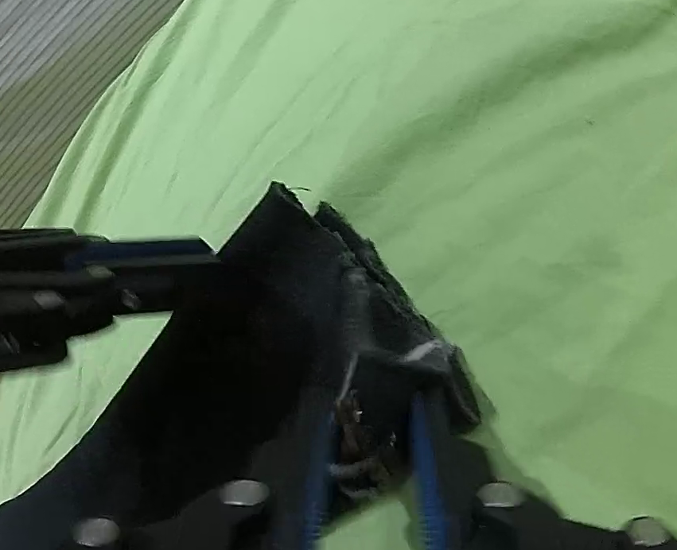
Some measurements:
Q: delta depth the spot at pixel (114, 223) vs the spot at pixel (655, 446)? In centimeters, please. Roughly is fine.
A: The front-to-back separation from the spot at pixel (655, 446) back to the spot at pixel (114, 223) is 25cm.
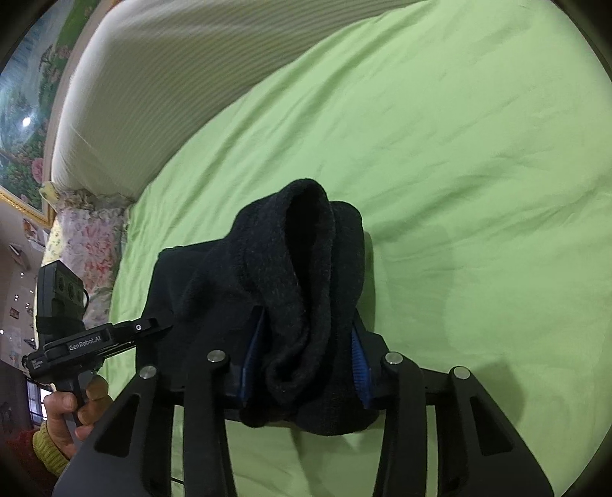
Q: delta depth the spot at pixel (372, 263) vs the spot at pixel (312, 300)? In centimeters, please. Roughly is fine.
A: The front-to-back separation from the spot at pixel (312, 300) back to the spot at pixel (372, 263) is 5cm.
